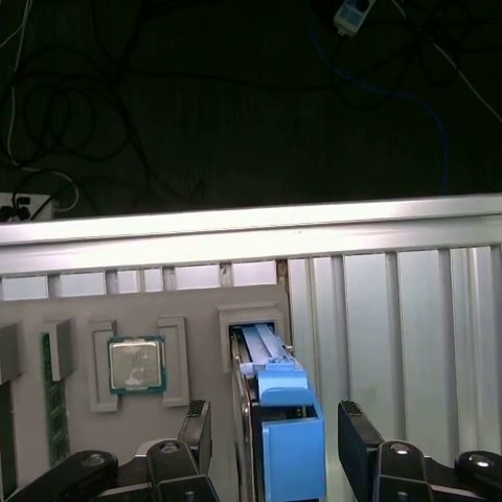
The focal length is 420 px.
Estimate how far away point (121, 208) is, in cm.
111.5
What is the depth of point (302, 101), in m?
1.130
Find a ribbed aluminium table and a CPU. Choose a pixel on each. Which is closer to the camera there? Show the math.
Ribbed aluminium table: pixel (438, 315), depth ≈ 30.0 cm
CPU: pixel (136, 366), depth ≈ 26.8 cm
Compare the depths: 26.8 < 30.0
Closer to the camera: CPU
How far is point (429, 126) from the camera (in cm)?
115.2
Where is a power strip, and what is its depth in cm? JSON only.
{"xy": [4, 200], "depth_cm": 108.6}
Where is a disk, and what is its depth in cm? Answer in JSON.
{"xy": [283, 451], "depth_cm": 13.4}
